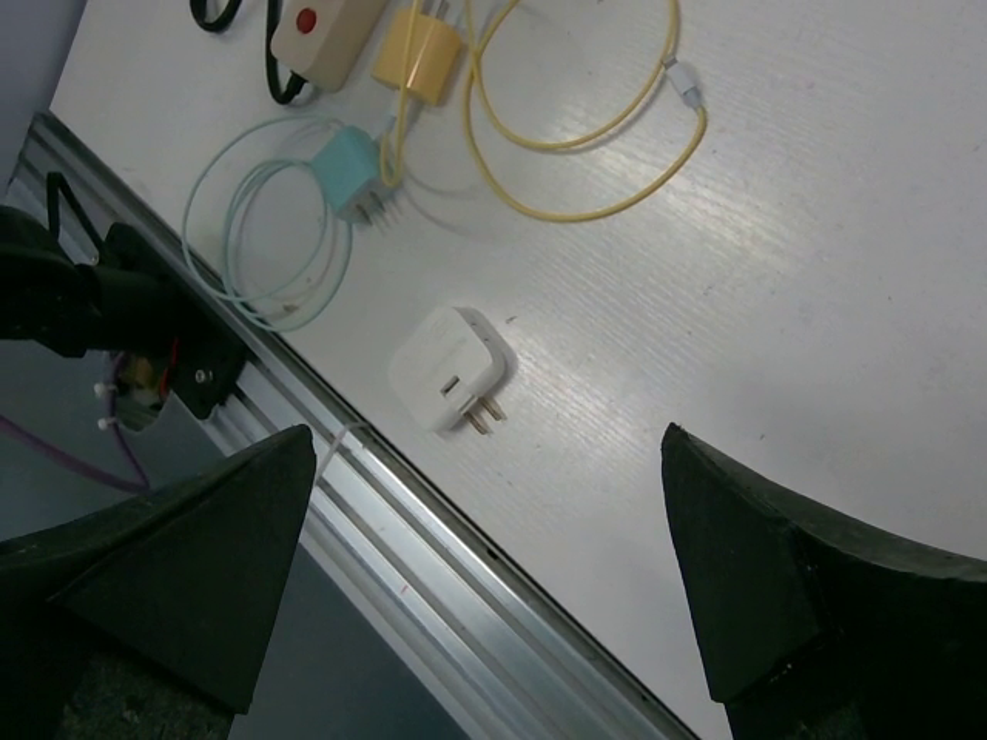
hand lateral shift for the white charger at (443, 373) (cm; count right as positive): -3.2
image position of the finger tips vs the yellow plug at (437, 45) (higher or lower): lower
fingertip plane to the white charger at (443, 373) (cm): 13.9
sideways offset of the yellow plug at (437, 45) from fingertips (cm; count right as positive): -3.7
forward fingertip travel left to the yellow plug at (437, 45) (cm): 29.0
